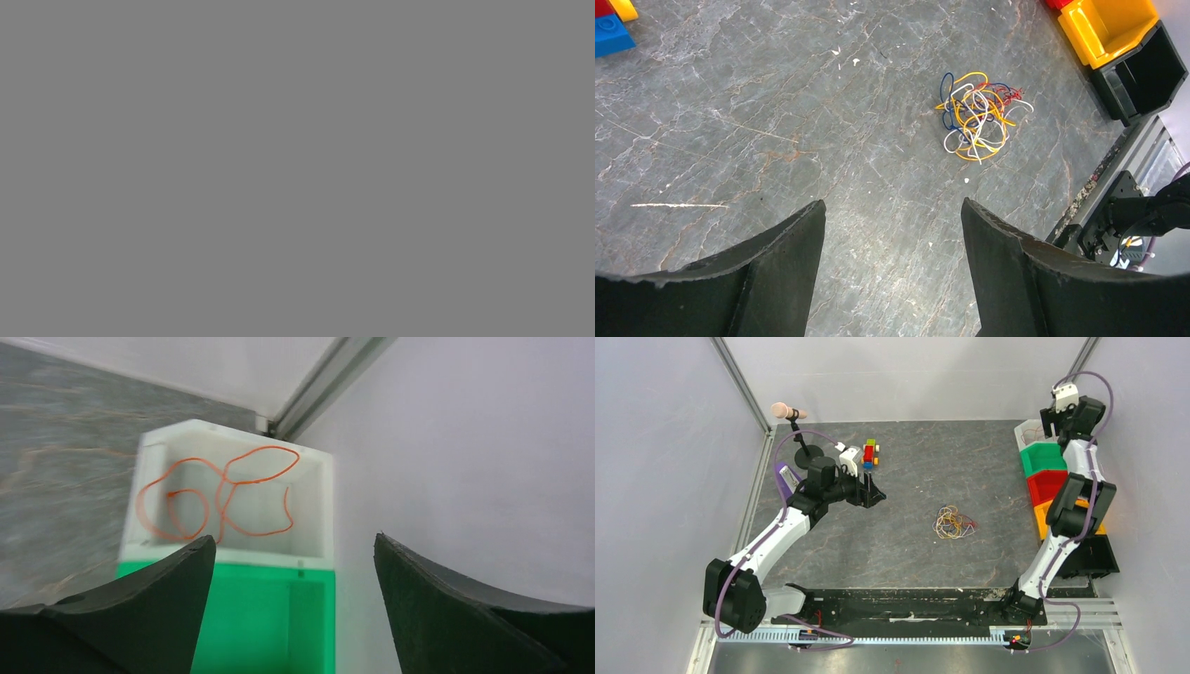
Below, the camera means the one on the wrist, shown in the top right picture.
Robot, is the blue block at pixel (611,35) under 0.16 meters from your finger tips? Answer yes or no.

No.

